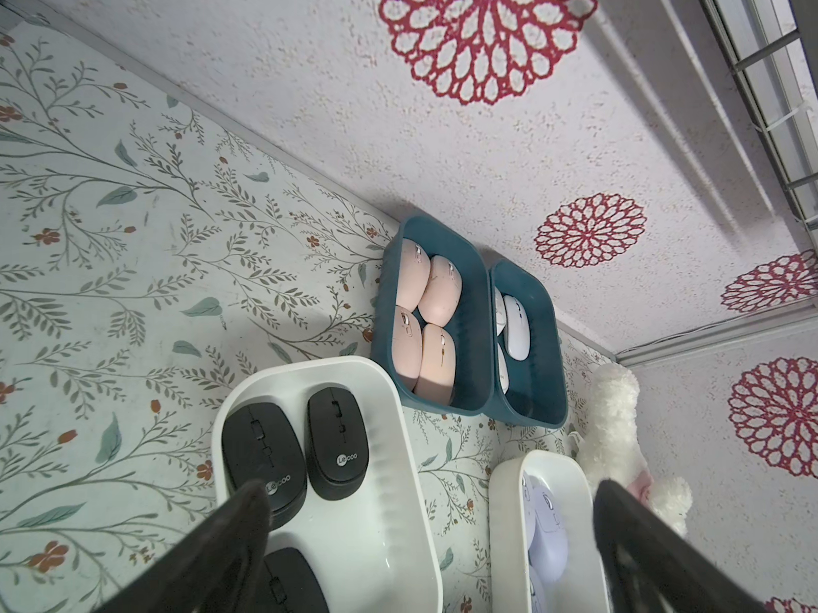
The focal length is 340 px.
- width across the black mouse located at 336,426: 5.6 cm
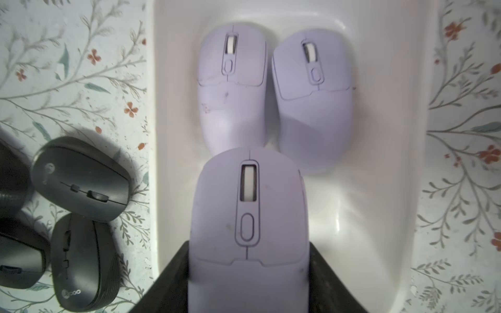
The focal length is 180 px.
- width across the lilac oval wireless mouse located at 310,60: 5.7 cm
